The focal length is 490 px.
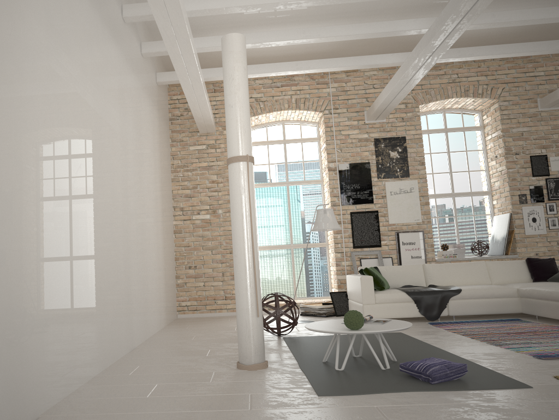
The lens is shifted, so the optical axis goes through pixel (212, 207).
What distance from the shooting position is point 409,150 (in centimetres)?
910

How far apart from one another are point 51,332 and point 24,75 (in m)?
1.79

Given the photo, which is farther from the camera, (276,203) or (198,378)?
(276,203)

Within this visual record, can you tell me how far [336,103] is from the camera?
367 inches

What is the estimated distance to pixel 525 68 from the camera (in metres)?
9.12

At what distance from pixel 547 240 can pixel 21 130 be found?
9192 mm

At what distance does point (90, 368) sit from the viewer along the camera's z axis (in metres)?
4.24

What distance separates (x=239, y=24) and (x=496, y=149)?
547cm

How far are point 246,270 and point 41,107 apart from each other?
2.18 metres

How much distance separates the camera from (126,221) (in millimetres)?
5792

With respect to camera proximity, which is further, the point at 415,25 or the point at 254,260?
the point at 415,25

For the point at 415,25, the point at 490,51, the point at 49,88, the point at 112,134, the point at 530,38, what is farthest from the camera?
the point at 530,38

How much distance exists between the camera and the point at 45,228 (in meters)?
3.47

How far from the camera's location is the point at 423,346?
4.87m

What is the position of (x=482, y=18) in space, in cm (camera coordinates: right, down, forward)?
(381, -265, 685)

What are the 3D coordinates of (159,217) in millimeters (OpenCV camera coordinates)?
(-863, 160, 7877)

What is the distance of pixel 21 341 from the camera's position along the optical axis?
3013mm

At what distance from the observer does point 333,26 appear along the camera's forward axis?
701 cm

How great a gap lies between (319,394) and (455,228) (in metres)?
7.44

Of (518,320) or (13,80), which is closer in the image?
(13,80)

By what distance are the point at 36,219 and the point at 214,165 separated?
20.4 feet

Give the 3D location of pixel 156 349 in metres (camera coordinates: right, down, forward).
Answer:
(-0.64, 1.63, 5.60)

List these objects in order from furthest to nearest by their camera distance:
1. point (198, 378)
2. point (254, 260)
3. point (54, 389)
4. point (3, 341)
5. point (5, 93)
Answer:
point (254, 260) → point (198, 378) → point (54, 389) → point (5, 93) → point (3, 341)
